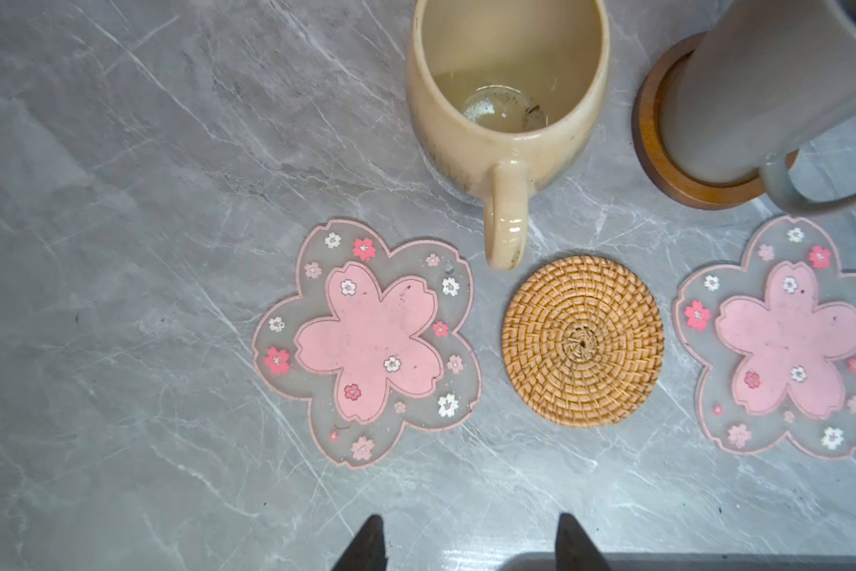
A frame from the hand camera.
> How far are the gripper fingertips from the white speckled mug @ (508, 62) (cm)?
23.4 cm
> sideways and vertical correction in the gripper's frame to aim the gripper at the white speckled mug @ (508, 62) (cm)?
Right by 2.1 cm, up by 11.9 cm
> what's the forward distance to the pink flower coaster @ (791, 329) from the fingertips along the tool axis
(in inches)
6.4 in
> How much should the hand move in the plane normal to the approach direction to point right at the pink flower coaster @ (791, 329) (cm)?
Right by 21.7 cm, down by 2.8 cm
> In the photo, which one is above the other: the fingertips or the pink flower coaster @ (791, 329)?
The pink flower coaster @ (791, 329)
